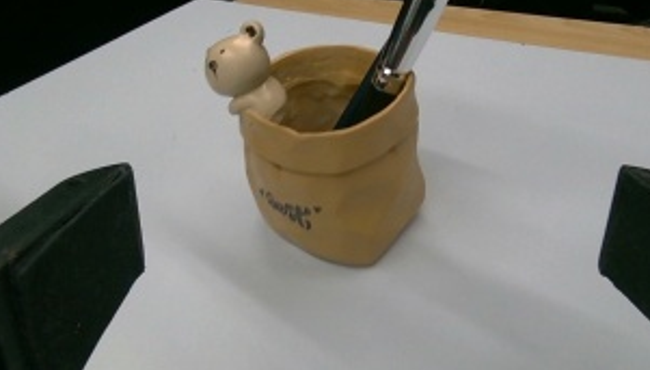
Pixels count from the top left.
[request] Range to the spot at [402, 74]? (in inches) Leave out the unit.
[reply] 7
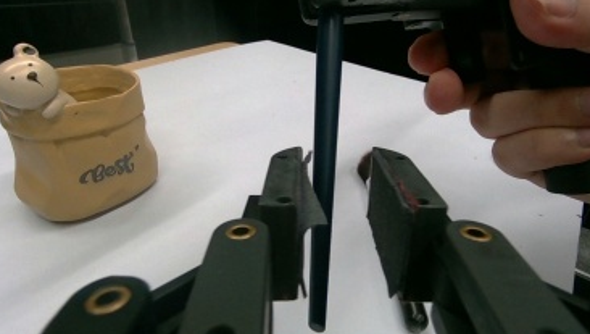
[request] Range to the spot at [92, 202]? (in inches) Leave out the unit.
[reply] 9
